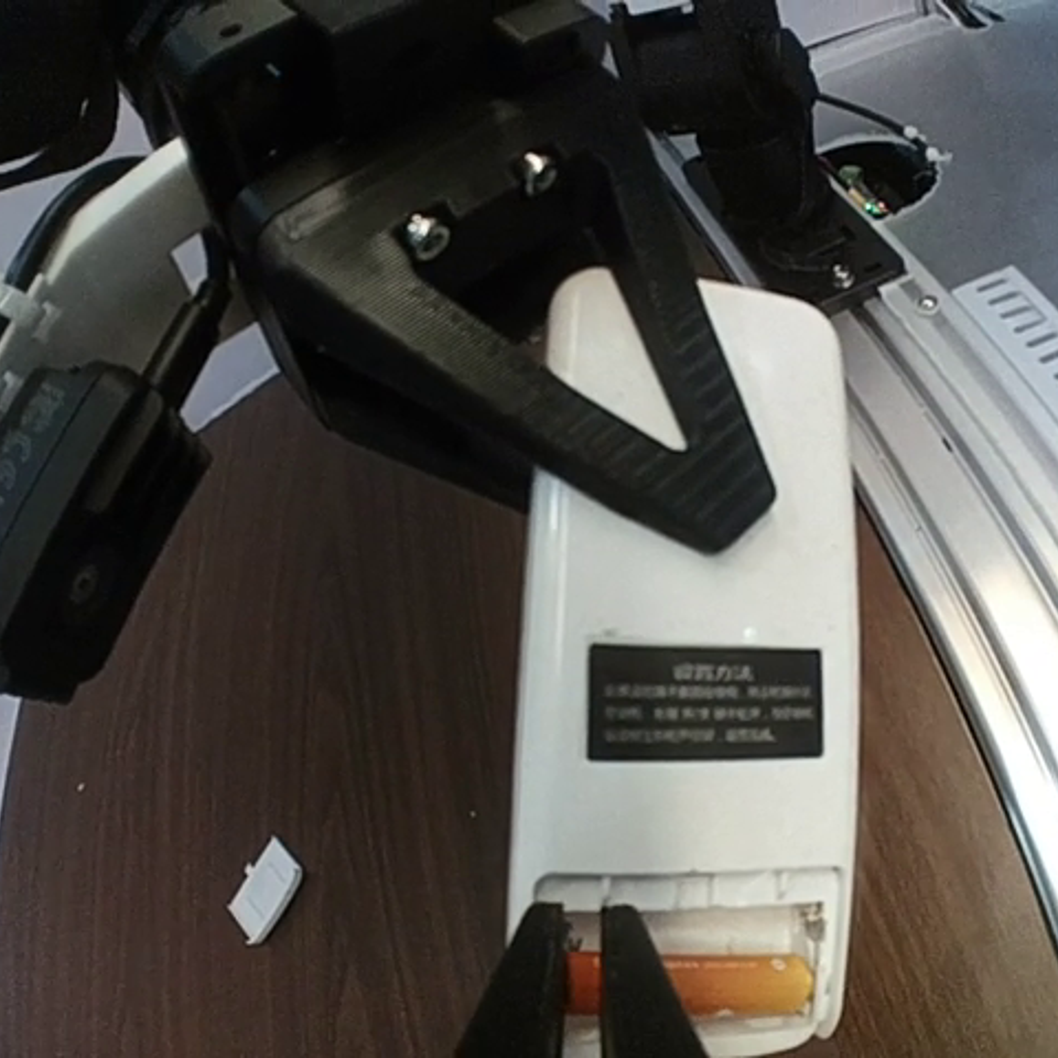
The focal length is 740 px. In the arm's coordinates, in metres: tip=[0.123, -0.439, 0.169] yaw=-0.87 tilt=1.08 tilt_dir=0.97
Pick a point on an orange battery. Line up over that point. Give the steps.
Orange battery: pixel (746, 986)
Where the gripper would land: (586, 935)
Offset right in the picture ≈ 0.018 m
Offset up in the picture ≈ -0.007 m
Picture right, in the arm's axes = (cos(yaw), sin(yaw)) = (cos(-0.87), sin(-0.87)) = (0.645, -0.764)
Picture up, in the arm's axes = (-sin(yaw), cos(yaw)) = (0.764, 0.645)
Move = offset right × picture right + offset up × picture up = 0.018 × (0.645, -0.764) + (-0.007) × (0.764, 0.645) = (0.006, -0.018) m
New position = tip + move = (0.123, -0.439) + (0.006, -0.018) = (0.129, -0.457) m
Length of the move = √(0.006² + (-0.018)²) = 0.019 m
Lined up before the move (within 0.02 m)? 0.019 < 0.02, so yes
